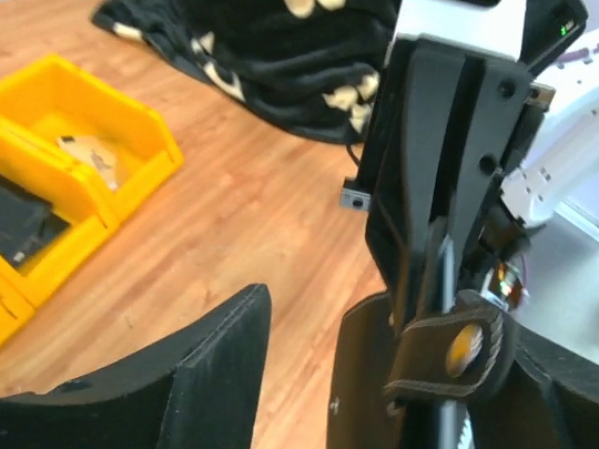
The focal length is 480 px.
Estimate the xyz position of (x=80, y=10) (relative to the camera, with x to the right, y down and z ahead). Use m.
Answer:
(-0.322, -0.318, 0.761)

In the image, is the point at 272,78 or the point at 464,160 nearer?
the point at 464,160

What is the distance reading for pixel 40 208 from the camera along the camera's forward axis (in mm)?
537

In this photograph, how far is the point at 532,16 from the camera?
0.801 feet

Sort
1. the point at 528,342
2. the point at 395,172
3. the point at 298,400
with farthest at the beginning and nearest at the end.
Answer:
1. the point at 298,400
2. the point at 395,172
3. the point at 528,342

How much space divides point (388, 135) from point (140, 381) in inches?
6.77

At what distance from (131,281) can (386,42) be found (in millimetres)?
488

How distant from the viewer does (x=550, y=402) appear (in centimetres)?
6.1

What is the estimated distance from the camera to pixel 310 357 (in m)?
0.550

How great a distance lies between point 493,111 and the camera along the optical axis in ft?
0.635

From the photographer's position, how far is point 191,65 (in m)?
0.753

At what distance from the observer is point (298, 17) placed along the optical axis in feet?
2.161

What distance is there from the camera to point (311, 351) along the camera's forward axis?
0.555 m

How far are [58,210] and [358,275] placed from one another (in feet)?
1.177

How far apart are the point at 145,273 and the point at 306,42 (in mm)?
381

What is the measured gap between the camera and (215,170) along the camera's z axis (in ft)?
2.186

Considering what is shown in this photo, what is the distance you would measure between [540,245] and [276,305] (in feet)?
1.637

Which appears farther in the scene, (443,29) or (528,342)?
(443,29)

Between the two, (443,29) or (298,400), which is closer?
(443,29)

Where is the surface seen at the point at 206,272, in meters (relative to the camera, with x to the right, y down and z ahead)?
(-0.105, 0.056, 0.574)

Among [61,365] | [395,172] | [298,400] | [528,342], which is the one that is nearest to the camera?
[528,342]

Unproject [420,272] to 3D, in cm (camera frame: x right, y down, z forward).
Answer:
(4.6, 1.8, 17.8)

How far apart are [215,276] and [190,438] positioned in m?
0.497
